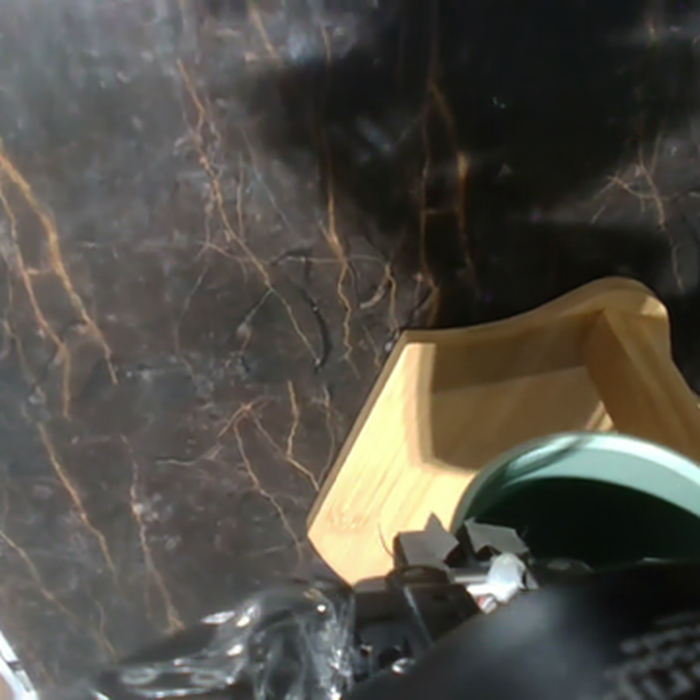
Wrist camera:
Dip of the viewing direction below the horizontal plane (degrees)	52
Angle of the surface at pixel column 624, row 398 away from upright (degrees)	1
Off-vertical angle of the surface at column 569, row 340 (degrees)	83
